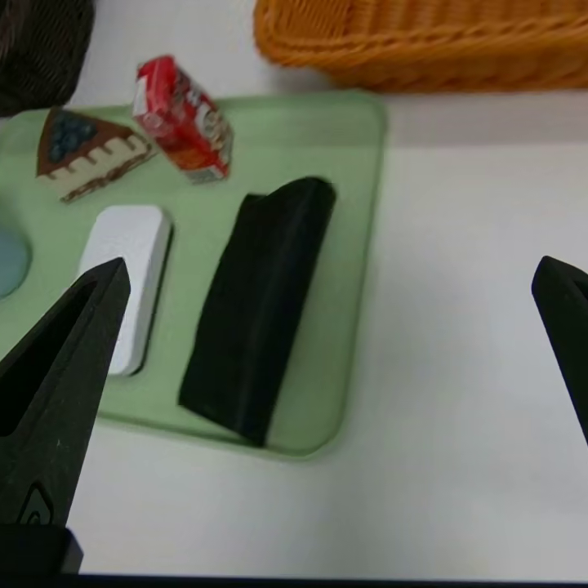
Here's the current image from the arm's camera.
I'm curious how long the tall carton is. No need to be exact.
Answer: about 10 cm
